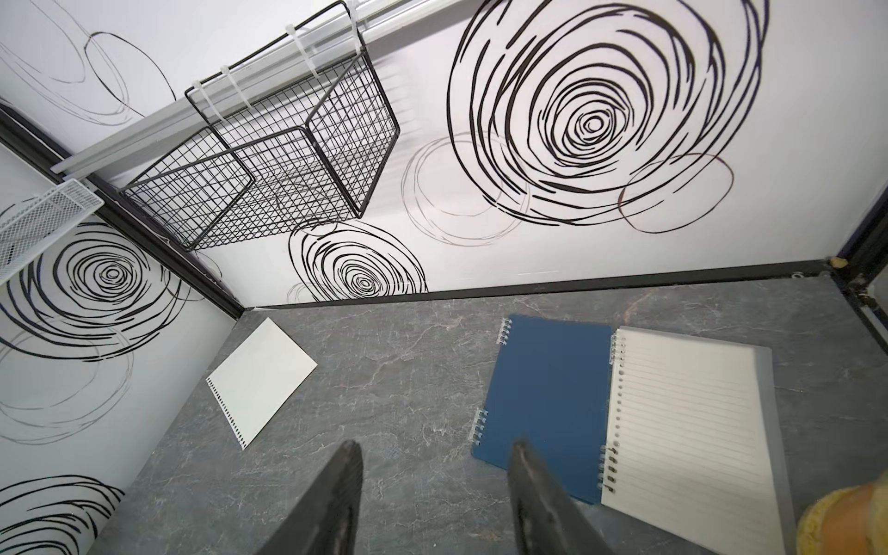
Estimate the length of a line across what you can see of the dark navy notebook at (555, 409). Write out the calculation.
Physical span ≈ 15.5 cm
Edges: (485, 401), (607, 415)
Span in the image = sqrt((607 - 485)^2 + (415 - 401)^2) = 123 px
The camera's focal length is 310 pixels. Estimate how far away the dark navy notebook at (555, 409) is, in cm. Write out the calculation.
Depth = focal length * physical span / span in the image = 310 * 15.5 / 123 = 39.1 cm
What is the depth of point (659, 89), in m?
0.33
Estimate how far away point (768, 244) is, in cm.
42.5
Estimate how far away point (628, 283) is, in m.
0.50
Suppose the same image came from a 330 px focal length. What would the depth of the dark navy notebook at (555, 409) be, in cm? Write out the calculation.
Depth = focal length * physical span / span in the image = 330 * 15.5 / 123 = 41.6 cm
